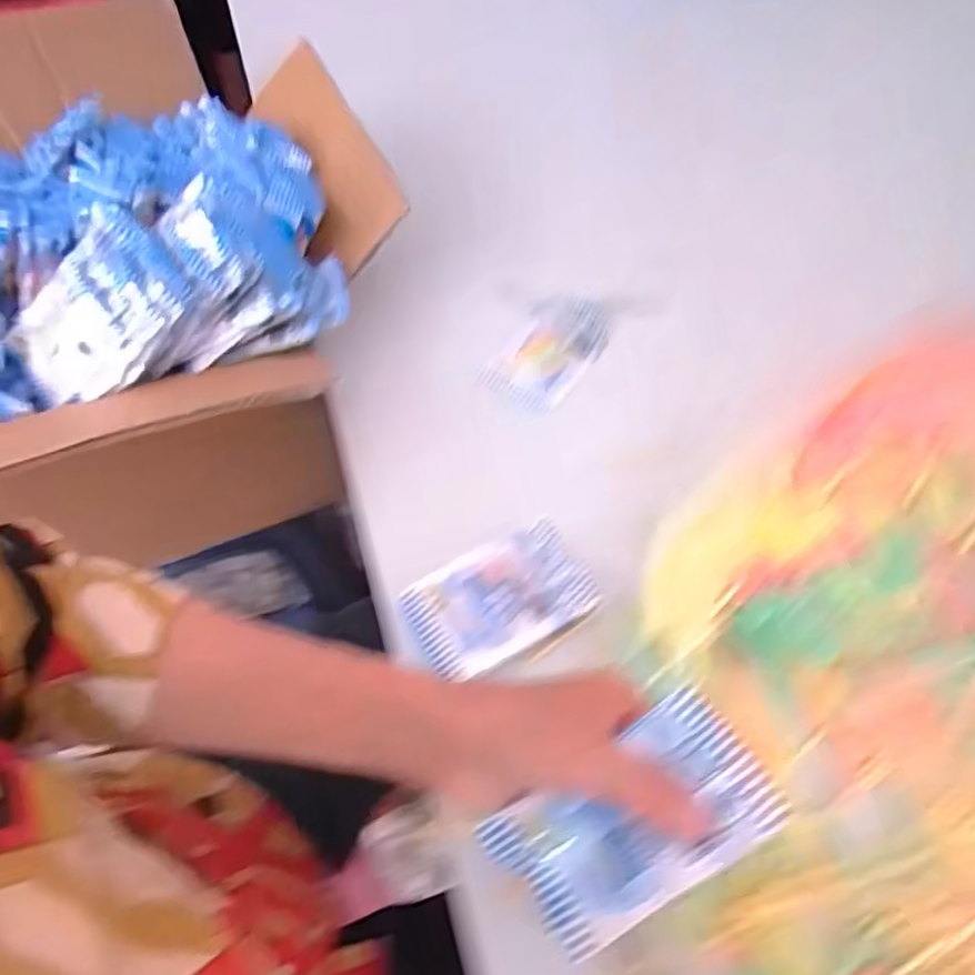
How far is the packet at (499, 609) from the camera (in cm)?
44.3
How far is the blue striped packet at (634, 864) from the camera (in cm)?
29.1
